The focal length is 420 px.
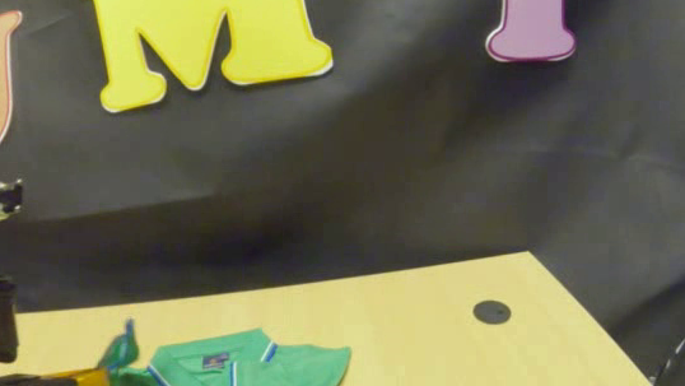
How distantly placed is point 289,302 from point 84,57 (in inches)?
21.12

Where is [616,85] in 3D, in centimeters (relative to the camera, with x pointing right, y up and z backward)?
(43.1, 21.7, -52.0)

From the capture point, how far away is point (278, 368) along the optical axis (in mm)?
440

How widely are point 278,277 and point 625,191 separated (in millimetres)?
625

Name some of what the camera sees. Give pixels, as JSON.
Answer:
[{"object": "small peak", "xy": [117, 356]}]

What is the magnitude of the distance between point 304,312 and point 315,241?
5.30 inches

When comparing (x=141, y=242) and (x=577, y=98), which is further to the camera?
(x=141, y=242)

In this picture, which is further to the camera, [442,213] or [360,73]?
[442,213]

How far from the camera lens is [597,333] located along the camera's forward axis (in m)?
0.448

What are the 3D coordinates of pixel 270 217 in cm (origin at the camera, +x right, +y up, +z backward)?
(-11.0, -4.1, -61.9)

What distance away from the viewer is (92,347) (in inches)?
19.38

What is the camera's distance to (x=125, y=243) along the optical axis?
61.2cm

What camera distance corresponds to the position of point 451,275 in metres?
0.626

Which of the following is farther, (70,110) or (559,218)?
(559,218)

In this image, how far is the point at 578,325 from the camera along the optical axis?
47.2 centimetres

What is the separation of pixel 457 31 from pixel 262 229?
44.3 cm

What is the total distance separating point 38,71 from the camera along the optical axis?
0.481 meters

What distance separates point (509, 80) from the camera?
1.760ft
